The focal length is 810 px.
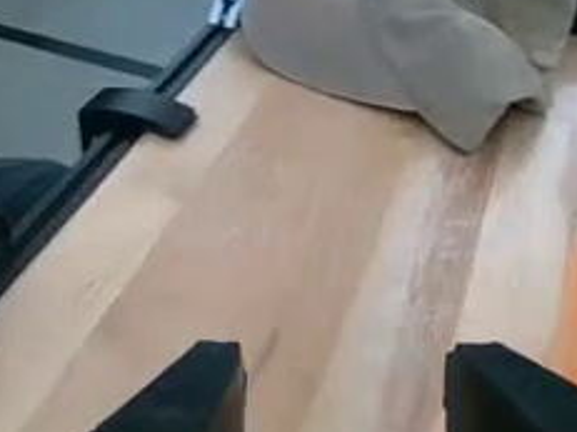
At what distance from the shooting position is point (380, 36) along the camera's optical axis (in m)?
0.48

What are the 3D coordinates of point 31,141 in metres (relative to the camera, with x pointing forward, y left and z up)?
(1.856, 0.596, 0.173)

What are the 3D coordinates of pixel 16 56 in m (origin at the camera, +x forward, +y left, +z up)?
(2.149, 0.730, 0.428)

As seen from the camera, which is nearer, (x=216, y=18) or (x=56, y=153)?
(x=216, y=18)

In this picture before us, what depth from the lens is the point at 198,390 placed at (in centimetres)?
8.5

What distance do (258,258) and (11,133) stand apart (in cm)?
163.4

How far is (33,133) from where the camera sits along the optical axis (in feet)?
6.15

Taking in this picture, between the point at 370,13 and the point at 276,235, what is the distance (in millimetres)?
174

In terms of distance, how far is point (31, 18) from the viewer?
2.32m

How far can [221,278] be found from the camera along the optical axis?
363 millimetres

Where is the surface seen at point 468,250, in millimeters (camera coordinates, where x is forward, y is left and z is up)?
(392, -86, -17)

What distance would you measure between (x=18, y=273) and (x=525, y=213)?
0.826ft

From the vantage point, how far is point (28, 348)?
1.059 ft

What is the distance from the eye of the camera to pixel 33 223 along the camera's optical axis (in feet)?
1.25

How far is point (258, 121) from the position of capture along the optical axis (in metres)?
0.47

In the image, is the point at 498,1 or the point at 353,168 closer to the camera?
the point at 353,168

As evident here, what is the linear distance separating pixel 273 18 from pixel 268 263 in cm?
19.9

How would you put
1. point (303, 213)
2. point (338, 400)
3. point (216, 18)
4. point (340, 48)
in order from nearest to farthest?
1. point (338, 400)
2. point (303, 213)
3. point (340, 48)
4. point (216, 18)

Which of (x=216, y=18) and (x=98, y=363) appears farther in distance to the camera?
(x=216, y=18)

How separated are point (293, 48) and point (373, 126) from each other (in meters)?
0.07

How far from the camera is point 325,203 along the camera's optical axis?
0.41m

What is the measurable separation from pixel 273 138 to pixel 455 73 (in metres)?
0.11

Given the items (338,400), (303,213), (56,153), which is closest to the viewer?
(338,400)
